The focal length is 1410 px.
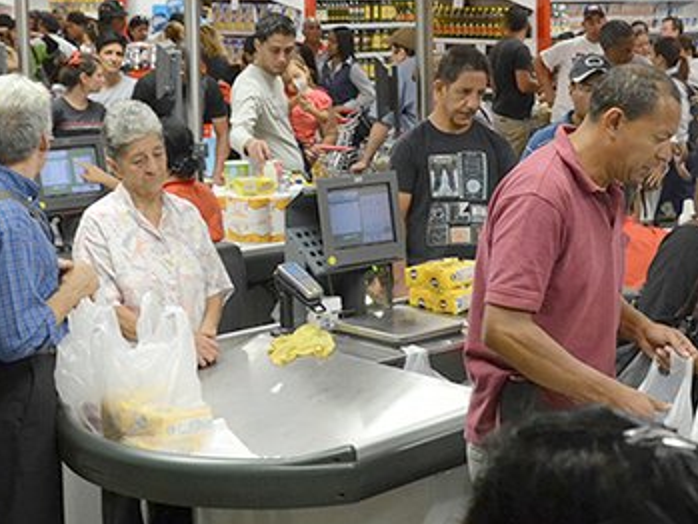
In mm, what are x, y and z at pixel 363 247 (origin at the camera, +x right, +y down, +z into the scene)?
(46, -48, 4506)

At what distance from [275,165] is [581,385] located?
4238 mm

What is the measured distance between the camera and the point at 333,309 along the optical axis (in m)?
4.55

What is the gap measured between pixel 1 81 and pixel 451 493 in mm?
1566

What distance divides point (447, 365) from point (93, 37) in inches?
307

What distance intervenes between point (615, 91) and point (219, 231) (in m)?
2.98

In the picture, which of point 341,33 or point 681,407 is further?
point 341,33

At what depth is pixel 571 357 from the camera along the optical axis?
302 cm

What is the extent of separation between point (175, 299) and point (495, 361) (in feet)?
4.36

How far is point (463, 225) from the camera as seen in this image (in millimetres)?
5075

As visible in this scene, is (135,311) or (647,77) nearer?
(647,77)

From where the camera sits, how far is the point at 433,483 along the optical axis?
11.9 ft

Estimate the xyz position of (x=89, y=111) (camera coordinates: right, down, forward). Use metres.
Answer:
(-1.37, -0.80, 7.48)

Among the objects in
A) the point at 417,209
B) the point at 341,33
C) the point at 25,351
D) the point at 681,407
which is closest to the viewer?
the point at 681,407

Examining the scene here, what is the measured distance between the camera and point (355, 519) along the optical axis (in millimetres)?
3659

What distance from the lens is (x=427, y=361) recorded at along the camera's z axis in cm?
429

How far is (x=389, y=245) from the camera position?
15.0ft

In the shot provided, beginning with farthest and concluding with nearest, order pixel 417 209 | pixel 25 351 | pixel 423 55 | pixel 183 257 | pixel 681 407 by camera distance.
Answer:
pixel 423 55, pixel 417 209, pixel 183 257, pixel 25 351, pixel 681 407

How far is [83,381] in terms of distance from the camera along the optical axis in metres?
3.68

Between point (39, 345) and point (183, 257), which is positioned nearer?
point (39, 345)

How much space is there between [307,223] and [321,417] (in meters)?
1.09

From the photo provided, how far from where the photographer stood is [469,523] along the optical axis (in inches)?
43.2

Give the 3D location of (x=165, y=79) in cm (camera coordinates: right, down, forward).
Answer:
(-105, -105, 812)
